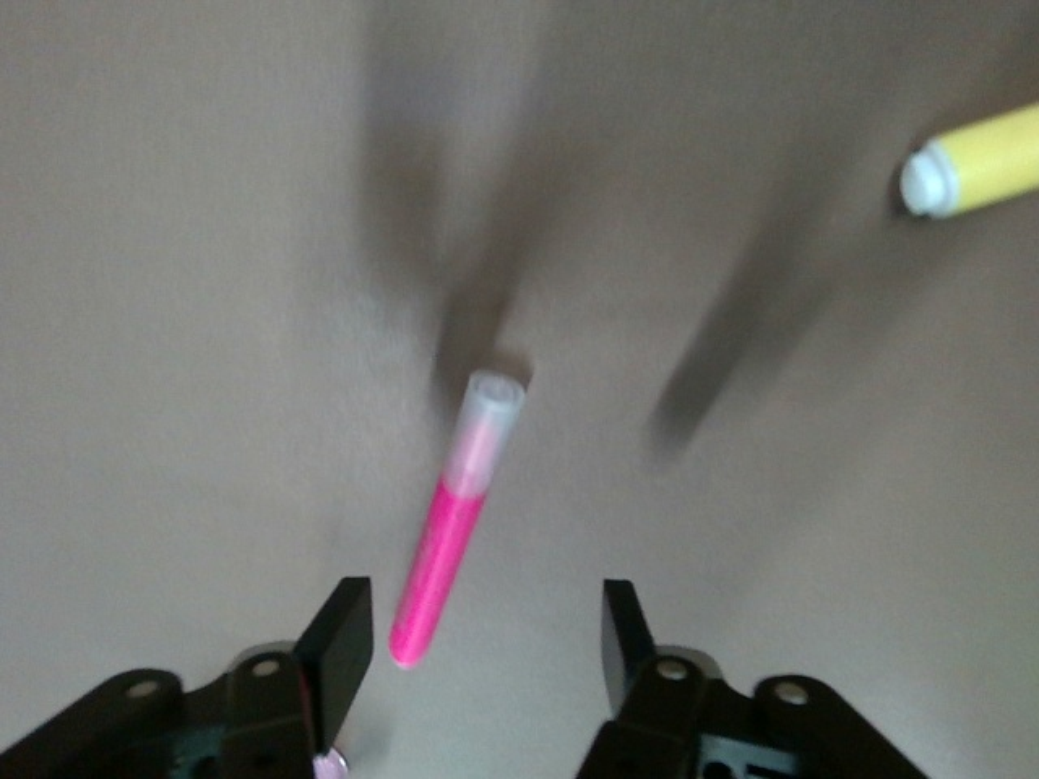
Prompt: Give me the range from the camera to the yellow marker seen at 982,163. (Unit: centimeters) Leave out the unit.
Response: 12.1

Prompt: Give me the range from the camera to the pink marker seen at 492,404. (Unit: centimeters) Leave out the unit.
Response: 16.5

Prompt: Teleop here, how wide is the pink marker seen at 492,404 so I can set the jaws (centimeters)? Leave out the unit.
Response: 1.4

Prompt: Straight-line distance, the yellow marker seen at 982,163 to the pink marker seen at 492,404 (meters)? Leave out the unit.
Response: 0.117

